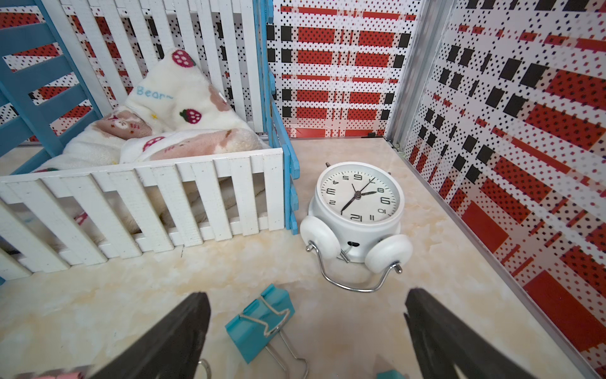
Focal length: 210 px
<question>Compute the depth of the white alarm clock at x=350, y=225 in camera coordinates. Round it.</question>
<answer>Approximately 21 cm.</answer>
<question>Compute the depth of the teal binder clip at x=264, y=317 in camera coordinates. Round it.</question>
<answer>Approximately 17 cm.</answer>
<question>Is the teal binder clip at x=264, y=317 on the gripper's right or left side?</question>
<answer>I'm going with left.</answer>
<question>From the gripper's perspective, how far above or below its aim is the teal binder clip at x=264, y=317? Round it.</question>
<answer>Jog 8 cm down.</answer>
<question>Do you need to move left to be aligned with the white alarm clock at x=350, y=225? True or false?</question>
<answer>False.</answer>
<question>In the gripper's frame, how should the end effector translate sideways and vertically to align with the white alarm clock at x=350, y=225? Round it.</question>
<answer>Go 4 cm right and 4 cm down.</answer>
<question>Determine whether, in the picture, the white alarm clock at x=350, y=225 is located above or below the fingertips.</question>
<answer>The white alarm clock at x=350, y=225 appears above the fingertips in the picture.</answer>
